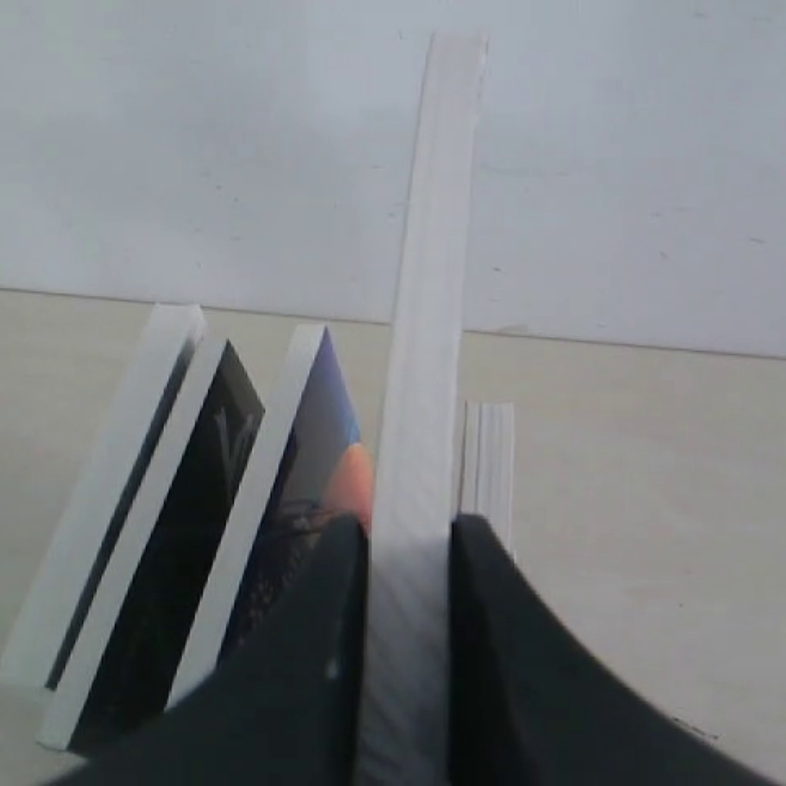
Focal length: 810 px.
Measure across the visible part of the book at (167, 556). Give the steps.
Real size ≈ 14.2 cm
Endpoints: (86, 752), (245, 371)
Apparent size = √((245 - 86)² + (752 - 371)²) = 413 px
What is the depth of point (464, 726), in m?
0.093
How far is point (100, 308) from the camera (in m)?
0.607
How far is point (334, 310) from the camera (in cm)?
57.1
